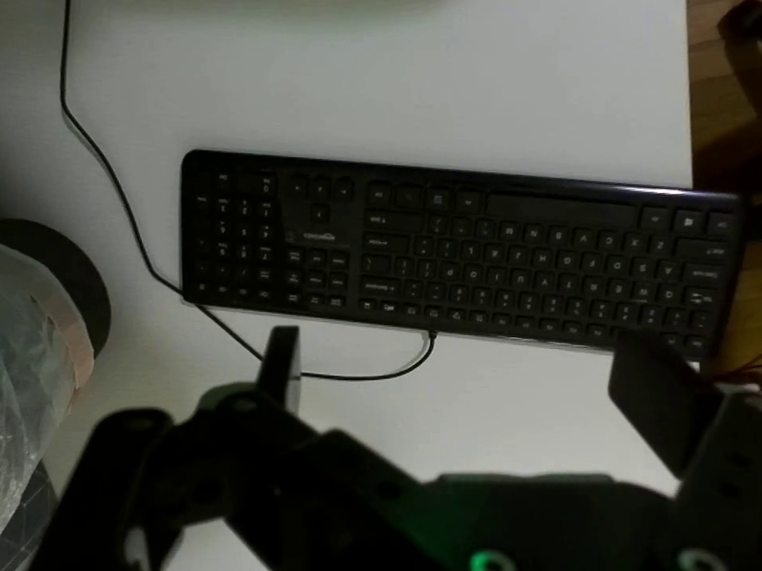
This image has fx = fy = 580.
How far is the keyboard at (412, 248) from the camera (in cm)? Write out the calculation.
Physical span ≈ 44.9 cm
Opposite edges: (182, 227), (735, 278)
Apparent span = √((735 - 182)² + (278 - 227)²) = 555 px
Depth = focal length × physical span / apparent span = 580 × 44.9 / 555 = 46.9 cm
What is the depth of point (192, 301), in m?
0.530
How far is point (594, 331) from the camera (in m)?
0.473
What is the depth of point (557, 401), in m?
0.525
